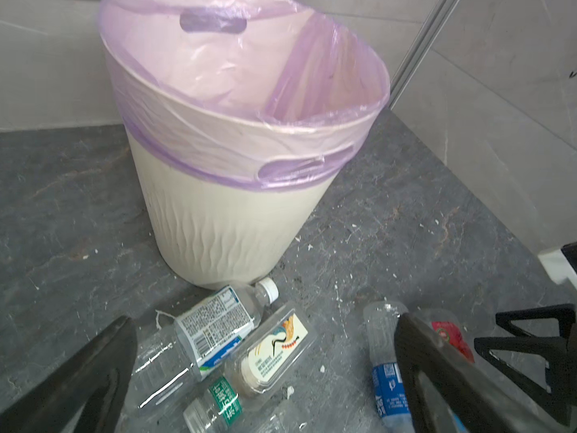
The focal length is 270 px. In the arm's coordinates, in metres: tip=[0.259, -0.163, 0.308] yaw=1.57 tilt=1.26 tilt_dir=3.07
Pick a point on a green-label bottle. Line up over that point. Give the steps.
Green-label bottle: pixel (219, 404)
Spot straight below the gripper: (213, 422)
Error right in the picture ~ 0.004 m
Error up in the picture ~ 0.013 m
Picture right, in the arm's axes = (cos(yaw), sin(yaw)) = (cos(1.57), sin(1.57)) = (0.001, 1.000)
Picture up, in the arm's axes = (-sin(yaw), cos(yaw)) = (-1.000, 0.001)
Move = error right * picture right + error up * picture up = 0.004 * (0.001, 1.000) + 0.013 * (-1.000, 0.001) = (-0.013, 0.004) m
Goal = tip + move = (0.259, -0.163) + (-0.013, 0.004) = (0.246, -0.159) m
Length of the move = sqrt((-0.013)**2 + 0.004**2) = 0.014 m
Lined up already (within 0.02 m)? 0.014 < 0.02, so yes
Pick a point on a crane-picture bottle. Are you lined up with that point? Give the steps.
Crane-picture bottle: pixel (273, 347)
Spot straight below the gripper: (213, 422)
Error right in the picture ~ 0.059 m
Error up in the picture ~ 0.060 m
Picture right, in the arm's axes = (cos(yaw), sin(yaw)) = (cos(1.57), sin(1.57)) = (0.001, 1.000)
Picture up, in the arm's axes = (-sin(yaw), cos(yaw)) = (-1.000, 0.001)
Move = error right * picture right + error up * picture up = 0.059 * (0.001, 1.000) + 0.060 * (-1.000, 0.001) = (-0.060, 0.059) m
Goal = tip + move = (0.259, -0.163) + (-0.060, 0.059) = (0.199, -0.104) m
Length of the move = sqrt((-0.060)**2 + 0.059**2) = 0.084 m
Lined up (within 0.02 m)? 0.084 >= 0.02, so no
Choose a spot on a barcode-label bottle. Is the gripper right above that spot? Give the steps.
Barcode-label bottle: pixel (215, 326)
Spot straight below the gripper: (213, 422)
Error right in the picture ~ -0.009 m
Error up in the picture ~ 0.075 m
Picture right, in the arm's axes = (cos(yaw), sin(yaw)) = (cos(1.57), sin(1.57)) = (0.001, 1.000)
Picture up, in the arm's axes = (-sin(yaw), cos(yaw)) = (-1.000, 0.001)
Move = error right * picture right + error up * picture up = -0.009 * (0.001, 1.000) + 0.075 * (-1.000, 0.001) = (-0.075, -0.009) m
Goal = tip + move = (0.259, -0.163) + (-0.075, -0.009) = (0.184, -0.172) m
Length of the move = sqrt((-0.075)**2 + (-0.009)**2) = 0.076 m
Lined up (within 0.02 m)? 0.076 >= 0.02, so no
